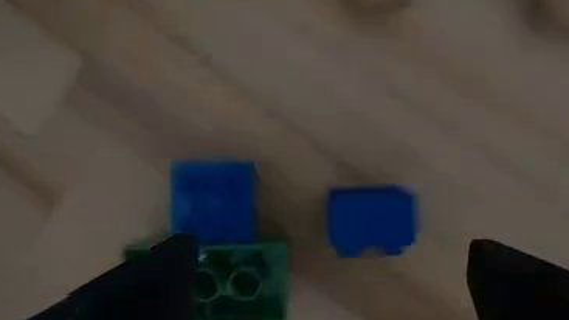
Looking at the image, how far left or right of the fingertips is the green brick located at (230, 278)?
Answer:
3.5 cm left.
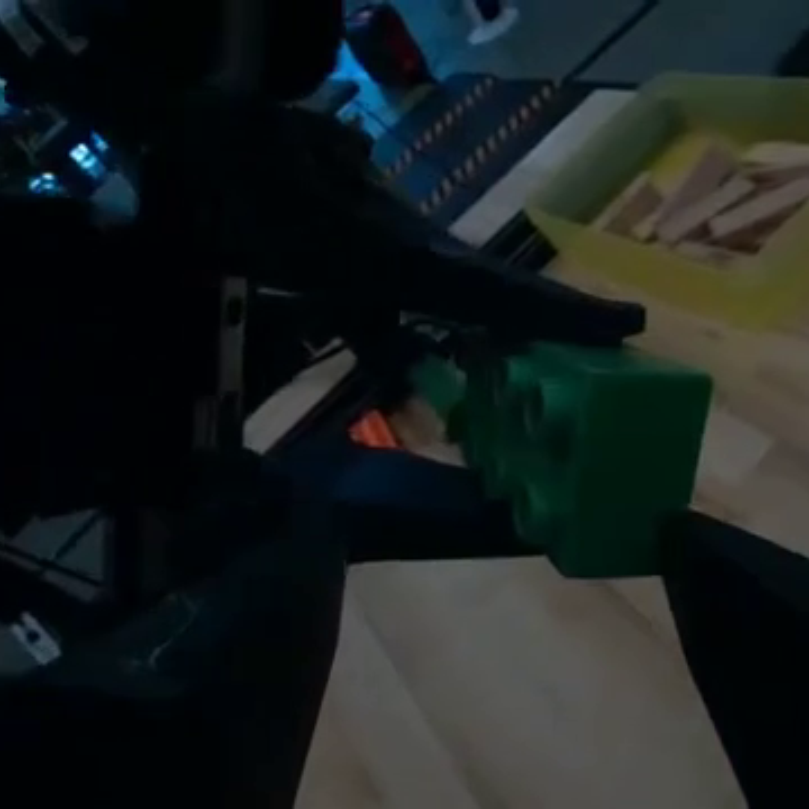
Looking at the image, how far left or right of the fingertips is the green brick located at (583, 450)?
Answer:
1.0 cm right.
